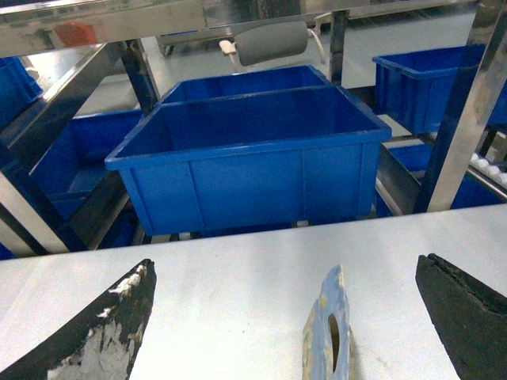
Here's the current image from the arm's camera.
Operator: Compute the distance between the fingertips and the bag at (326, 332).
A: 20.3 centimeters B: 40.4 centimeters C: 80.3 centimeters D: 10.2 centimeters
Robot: A
